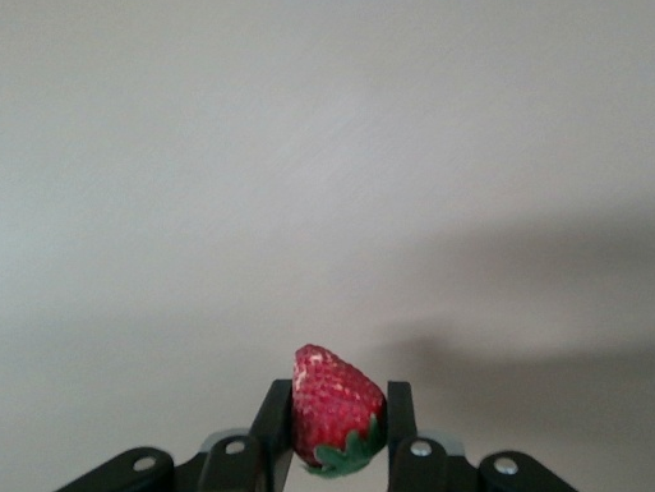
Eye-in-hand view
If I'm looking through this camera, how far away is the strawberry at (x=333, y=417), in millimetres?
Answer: 136mm
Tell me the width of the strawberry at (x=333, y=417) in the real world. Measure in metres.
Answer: 0.027m
